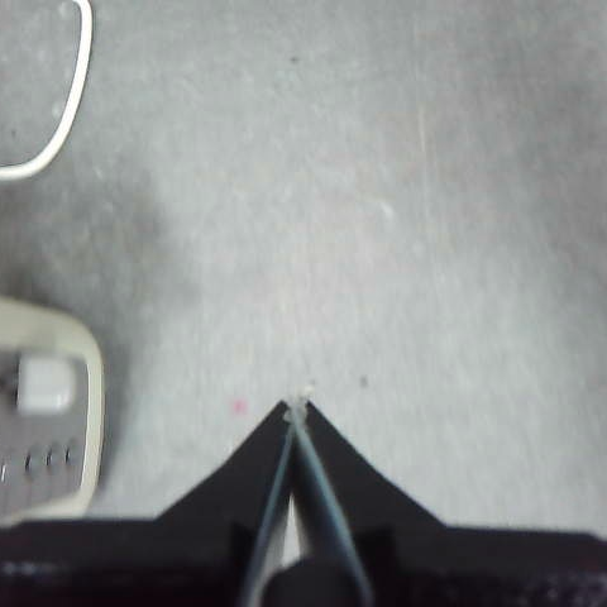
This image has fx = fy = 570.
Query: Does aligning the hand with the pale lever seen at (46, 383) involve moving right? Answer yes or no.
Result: no
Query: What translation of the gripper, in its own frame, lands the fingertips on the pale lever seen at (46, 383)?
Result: 121 mm to the left / 61 mm down / 122 mm forward
